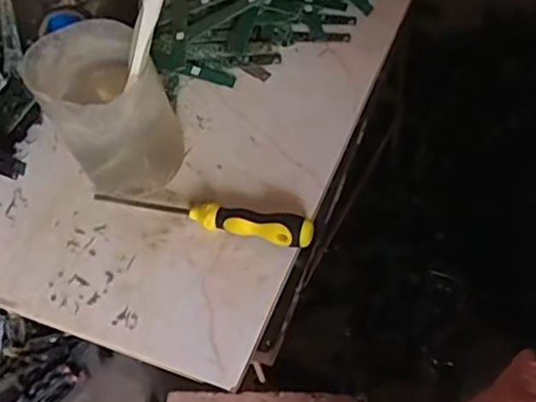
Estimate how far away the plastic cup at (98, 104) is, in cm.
45.0
